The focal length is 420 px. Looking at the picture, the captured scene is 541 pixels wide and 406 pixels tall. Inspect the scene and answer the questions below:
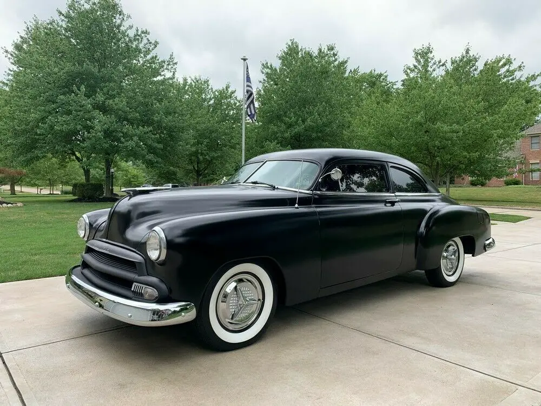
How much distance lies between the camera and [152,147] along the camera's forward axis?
71.3 ft

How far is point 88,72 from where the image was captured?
821 inches

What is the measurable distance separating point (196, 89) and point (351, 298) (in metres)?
26.7

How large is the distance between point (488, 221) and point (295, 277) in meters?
3.43

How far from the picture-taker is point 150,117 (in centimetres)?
2155

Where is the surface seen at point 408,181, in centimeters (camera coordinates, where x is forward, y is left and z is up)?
(498, -165, 26)

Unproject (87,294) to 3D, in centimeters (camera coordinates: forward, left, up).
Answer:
(319, 140, -70)

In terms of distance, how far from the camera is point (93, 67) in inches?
822

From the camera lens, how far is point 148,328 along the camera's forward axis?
366 cm

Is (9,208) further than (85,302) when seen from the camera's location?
Yes

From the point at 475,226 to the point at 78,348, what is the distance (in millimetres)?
4648

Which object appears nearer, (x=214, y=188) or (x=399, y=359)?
(x=399, y=359)

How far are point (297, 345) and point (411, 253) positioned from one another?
1945mm

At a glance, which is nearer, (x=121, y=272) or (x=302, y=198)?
(x=121, y=272)

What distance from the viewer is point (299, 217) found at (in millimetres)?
3547

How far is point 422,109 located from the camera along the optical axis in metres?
19.6

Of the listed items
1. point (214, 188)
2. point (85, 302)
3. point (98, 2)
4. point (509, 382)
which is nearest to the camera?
point (509, 382)

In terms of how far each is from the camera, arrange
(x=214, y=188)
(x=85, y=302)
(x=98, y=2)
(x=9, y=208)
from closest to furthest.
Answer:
1. (x=85, y=302)
2. (x=214, y=188)
3. (x=9, y=208)
4. (x=98, y=2)

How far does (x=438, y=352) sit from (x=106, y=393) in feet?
7.68

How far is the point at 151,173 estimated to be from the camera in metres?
40.7

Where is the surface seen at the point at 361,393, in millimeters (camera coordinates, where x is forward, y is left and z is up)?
(2531, -555, -1161)

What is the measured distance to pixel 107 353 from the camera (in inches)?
122

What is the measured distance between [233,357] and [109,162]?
22737mm
